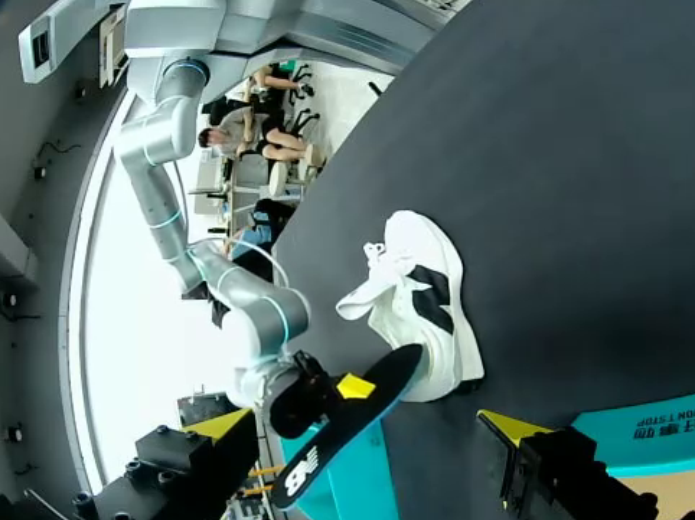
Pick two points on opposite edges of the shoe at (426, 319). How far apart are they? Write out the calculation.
Physical size ~ 25.0 cm
Endpoints: (369, 243), (471, 379)
Size in the image = sqrt((471 - 369)**2 + (379 - 243)**2) = 170 px
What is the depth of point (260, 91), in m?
2.843
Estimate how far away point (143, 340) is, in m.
2.537
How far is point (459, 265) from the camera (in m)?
0.416
